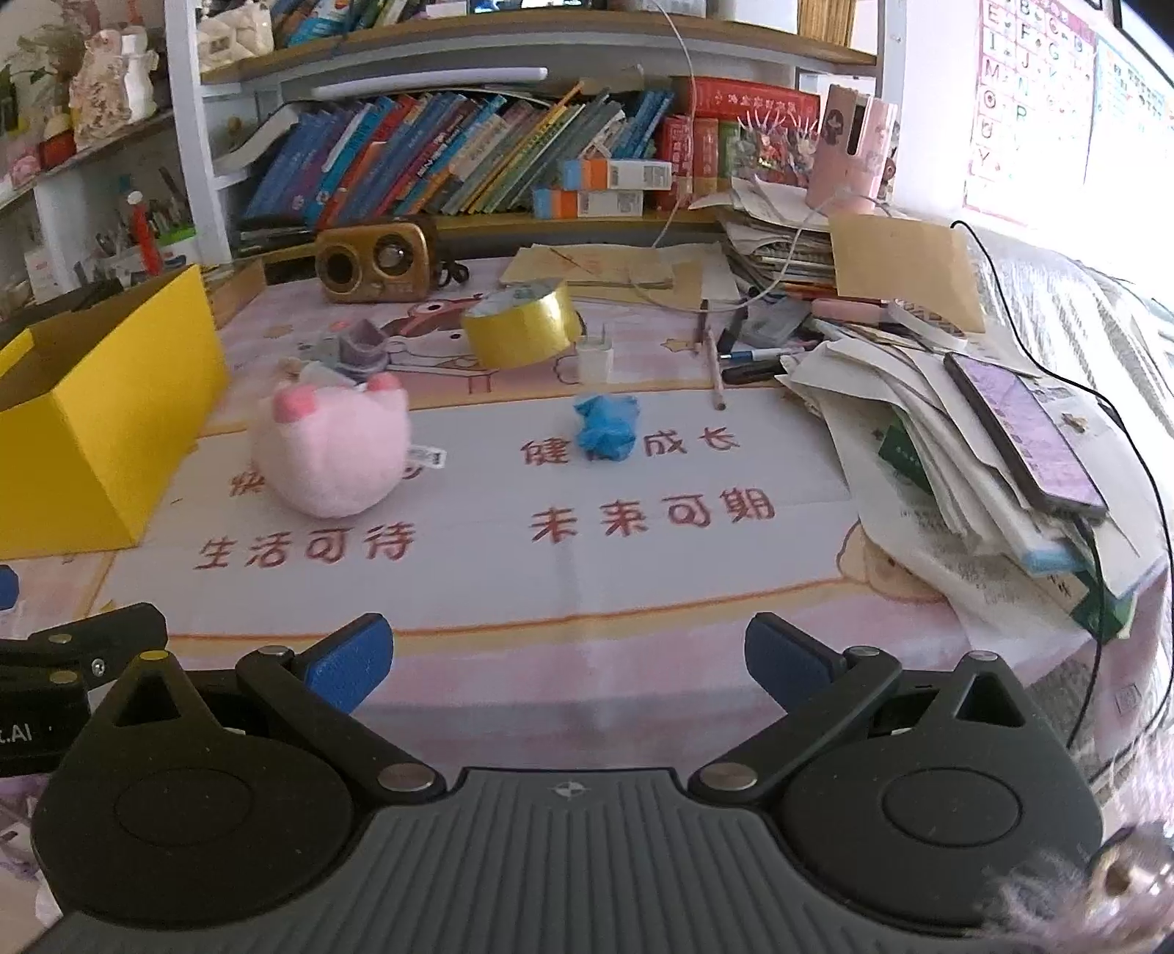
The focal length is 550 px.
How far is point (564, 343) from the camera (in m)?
0.383
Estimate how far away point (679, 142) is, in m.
0.636
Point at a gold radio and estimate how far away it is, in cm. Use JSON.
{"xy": [389, 260], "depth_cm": 49.9}
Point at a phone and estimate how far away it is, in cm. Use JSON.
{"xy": [1037, 452], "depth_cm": 23.2}
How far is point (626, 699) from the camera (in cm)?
21.2
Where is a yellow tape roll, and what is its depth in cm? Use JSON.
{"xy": [527, 323], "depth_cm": 36.7}
